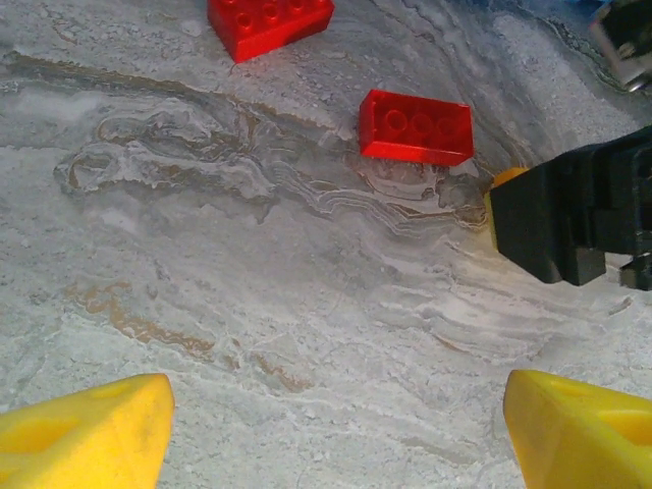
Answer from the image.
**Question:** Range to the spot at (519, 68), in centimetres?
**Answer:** 28.4 cm.

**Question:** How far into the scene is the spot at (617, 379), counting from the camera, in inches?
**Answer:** 10.2 in.

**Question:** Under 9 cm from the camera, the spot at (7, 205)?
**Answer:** No.

